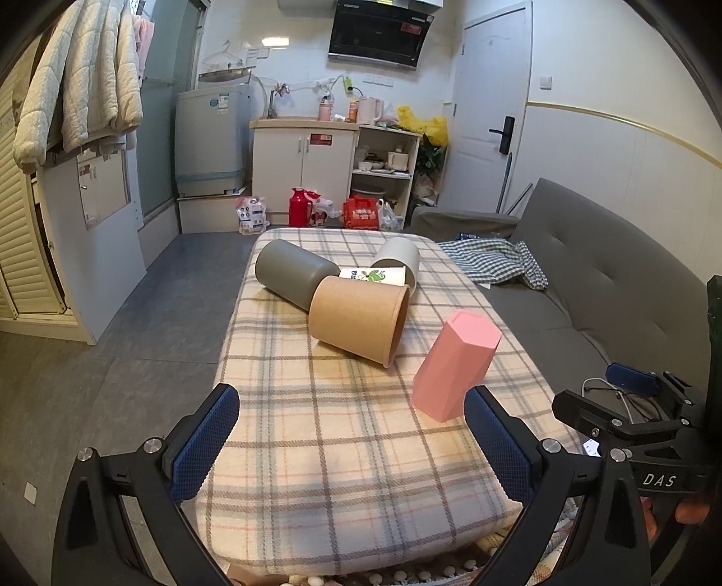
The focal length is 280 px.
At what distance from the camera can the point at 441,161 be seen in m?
1.963

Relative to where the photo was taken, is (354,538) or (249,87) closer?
(354,538)

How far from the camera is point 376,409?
0.254 m

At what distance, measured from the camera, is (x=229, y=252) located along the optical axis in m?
1.585

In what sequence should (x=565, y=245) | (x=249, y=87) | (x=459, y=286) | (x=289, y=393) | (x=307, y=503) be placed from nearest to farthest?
(x=307, y=503) → (x=289, y=393) → (x=459, y=286) → (x=565, y=245) → (x=249, y=87)

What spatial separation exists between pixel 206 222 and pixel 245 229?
1.069ft

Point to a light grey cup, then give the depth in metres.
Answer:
(400, 259), 0.366 metres

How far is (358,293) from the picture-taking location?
271mm

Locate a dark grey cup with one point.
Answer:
(293, 272)

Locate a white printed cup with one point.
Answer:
(372,275)

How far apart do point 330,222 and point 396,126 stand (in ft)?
3.045

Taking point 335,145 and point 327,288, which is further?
point 335,145

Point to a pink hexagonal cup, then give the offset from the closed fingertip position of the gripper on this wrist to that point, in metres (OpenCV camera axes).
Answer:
(456, 363), offset (0.087, 0.010, 0.083)

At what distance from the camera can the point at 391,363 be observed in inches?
12.05

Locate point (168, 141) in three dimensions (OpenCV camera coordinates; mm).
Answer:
(-1245, -1146, 1336)

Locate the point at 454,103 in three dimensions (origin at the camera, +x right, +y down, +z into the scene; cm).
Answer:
(85.8, -169.0, 170.4)

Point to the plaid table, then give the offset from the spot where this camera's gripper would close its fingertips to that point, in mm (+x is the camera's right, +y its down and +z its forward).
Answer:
(342,442), offset (-6, 82, 91)

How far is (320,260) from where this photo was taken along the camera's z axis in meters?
0.346

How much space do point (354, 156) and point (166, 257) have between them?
152.0cm

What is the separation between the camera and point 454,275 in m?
0.497

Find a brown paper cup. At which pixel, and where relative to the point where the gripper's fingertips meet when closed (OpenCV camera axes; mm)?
(361, 318), offset (10, -26, 130)

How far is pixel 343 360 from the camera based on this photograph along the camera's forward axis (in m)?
0.302

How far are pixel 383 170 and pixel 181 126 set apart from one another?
5.059 feet
